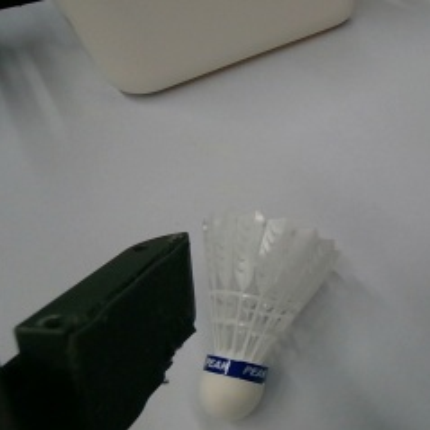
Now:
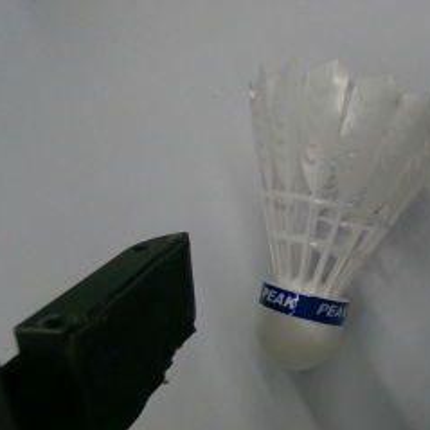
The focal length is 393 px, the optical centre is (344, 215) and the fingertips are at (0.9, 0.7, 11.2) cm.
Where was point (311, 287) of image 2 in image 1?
[240, 355]
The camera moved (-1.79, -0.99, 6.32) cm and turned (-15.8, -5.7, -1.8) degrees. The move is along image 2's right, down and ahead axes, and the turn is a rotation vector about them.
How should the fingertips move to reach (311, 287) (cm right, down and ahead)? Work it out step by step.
In image 1: (240, 355)
Lens distortion: small
Corrected for the turn = (240, 355) rotated by (15.8, 5.7, 1.8) degrees = (283, 237)
Parallax in y = 237 - 287 = -50 px
Pixels from centre = 237 - 215 = 22 px
Depth = (focal length · move down - pixels from centre · move ahead) / parallax = (393 · (-0.99) - 22 · 6.32) / (-50) = (-389.07 - 139.04) / (-50) = -528.11 / (-50) = 10.6 cm
Right of the camera = (x - centre x) · depth / focal length = (311 - 344) · 10.6 / 393 = -0.9 cm
Down from the camera = (y - centre y) · depth / focal length = (287 - 215) · 10.6 / 393 = 1.9 cm
Offset = (right, down, depth) - fingertips = (-0.9, 1.9, 10.6) - (0.9, 0.7, 11.2) = (-1.8, 1.2, -0.6) cm
Would the fingertips close on that exact spot? maybe
